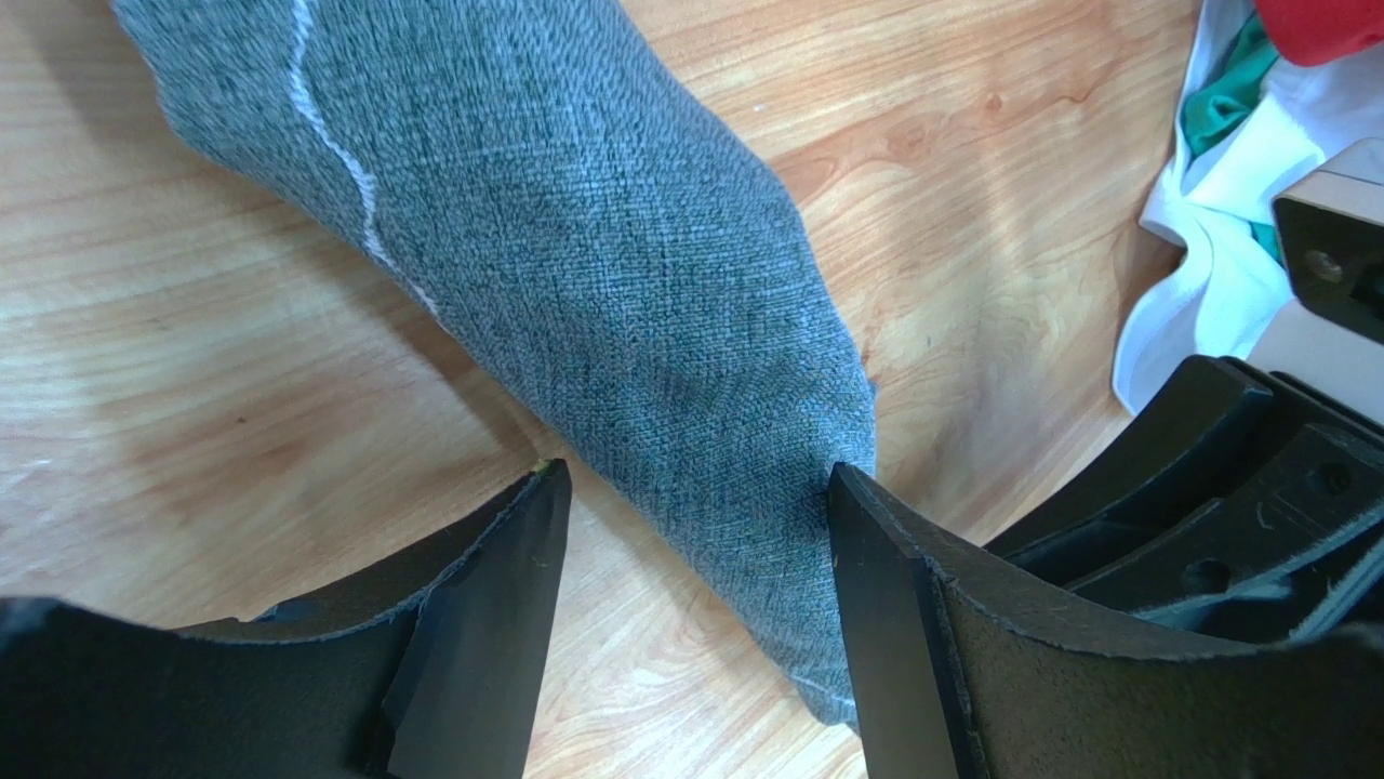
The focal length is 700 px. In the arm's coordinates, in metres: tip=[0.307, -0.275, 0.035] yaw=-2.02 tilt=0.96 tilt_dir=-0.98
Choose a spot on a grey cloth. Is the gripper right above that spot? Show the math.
Grey cloth: at (482, 133)
Where the gripper would land: (698, 485)
Error right in the picture ~ -0.049 m
Error up in the picture ~ 0.062 m
Picture right, in the arm's axes = (cos(yaw), sin(yaw)) = (cos(-2.02), sin(-2.02)) = (-0.434, -0.901)
Picture up, in the arm's axes = (-sin(yaw), cos(yaw)) = (0.901, -0.434)
Move = error right * picture right + error up * picture up = -0.049 * (-0.434, -0.901) + 0.062 * (0.901, -0.434) = (0.077, 0.017) m
New position = tip + move = (0.307, -0.275) + (0.077, 0.017) = (0.384, -0.258) m
Length of the move = sqrt(0.077**2 + 0.017**2) = 0.079 m
Lined up (within 0.02 m)? 0.079 >= 0.02, so no
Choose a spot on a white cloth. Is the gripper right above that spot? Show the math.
White cloth: at (1203, 312)
Where the gripper would land: (698, 485)
Error right in the picture ~ 0.265 m
Error up in the picture ~ 0.043 m
Picture right, in the arm's axes = (cos(yaw), sin(yaw)) = (cos(-2.02), sin(-2.02)) = (-0.434, -0.901)
Picture up, in the arm's axes = (-sin(yaw), cos(yaw)) = (0.901, -0.434)
Move = error right * picture right + error up * picture up = 0.265 * (-0.434, -0.901) + 0.043 * (0.901, -0.434) = (-0.076, -0.257) m
New position = tip + move = (0.307, -0.275) + (-0.076, -0.257) = (0.231, -0.532) m
Length of the move = sqrt((-0.076)**2 + (-0.257)**2) = 0.268 m
Lined up (within 0.02 m)? 0.268 >= 0.02, so no
